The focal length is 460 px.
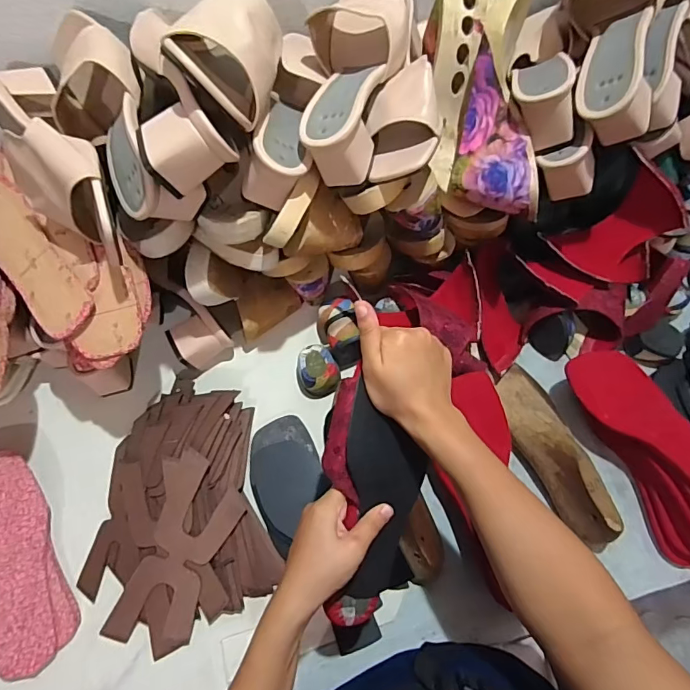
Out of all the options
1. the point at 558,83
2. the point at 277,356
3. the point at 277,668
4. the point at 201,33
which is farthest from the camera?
the point at 277,356

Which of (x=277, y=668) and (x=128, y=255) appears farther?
(x=128, y=255)

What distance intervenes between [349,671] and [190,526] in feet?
0.735

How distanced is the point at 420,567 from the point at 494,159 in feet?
1.424

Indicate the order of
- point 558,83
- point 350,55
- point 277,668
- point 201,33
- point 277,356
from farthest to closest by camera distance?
point 277,356 > point 350,55 > point 558,83 > point 201,33 > point 277,668

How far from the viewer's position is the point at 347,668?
18.17 inches

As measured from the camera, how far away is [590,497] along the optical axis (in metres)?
0.478

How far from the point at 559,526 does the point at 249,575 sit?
0.338 m

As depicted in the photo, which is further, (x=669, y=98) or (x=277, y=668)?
(x=669, y=98)

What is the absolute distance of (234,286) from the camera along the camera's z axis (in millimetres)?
555

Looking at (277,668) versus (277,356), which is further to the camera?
(277,356)

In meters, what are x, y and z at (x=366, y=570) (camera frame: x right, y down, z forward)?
(0.020, 0.200, 0.397)

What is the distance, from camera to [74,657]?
484 millimetres

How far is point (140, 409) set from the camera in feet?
1.986

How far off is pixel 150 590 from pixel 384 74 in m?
0.577

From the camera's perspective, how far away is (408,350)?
0.368 metres

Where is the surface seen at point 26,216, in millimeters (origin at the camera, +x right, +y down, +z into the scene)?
(-328, -131, 495)

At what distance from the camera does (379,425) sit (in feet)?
1.280

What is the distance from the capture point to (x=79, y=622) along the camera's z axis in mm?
498

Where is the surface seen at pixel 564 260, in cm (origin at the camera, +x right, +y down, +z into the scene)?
(27.9, -10.5, 58.2)

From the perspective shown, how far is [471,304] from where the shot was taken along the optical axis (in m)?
0.584

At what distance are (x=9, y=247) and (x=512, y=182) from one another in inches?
20.45

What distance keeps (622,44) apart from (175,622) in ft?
2.414
